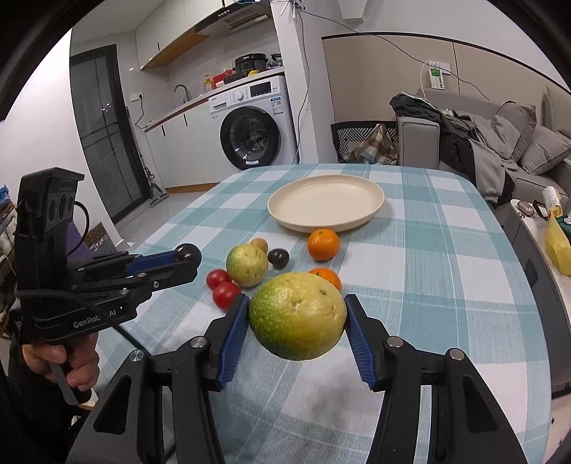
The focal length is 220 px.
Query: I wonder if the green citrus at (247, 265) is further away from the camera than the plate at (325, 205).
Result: no
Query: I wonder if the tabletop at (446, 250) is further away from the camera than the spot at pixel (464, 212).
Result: no
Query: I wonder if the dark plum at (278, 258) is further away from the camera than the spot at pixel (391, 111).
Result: no
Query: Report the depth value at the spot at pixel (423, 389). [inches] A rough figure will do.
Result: 5 in, roughly.
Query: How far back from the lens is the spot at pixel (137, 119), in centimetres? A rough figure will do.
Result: Roughly 178 cm from the viewpoint.
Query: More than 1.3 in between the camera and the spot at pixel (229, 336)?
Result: yes
